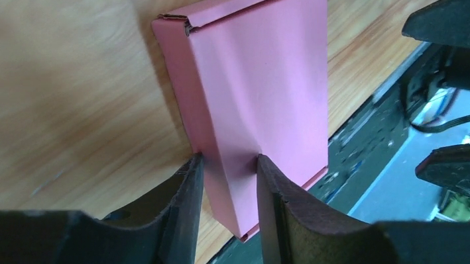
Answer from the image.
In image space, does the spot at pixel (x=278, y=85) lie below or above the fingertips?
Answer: above
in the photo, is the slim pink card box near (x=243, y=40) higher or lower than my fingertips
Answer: higher
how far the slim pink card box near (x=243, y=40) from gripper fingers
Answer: around 6.2 cm
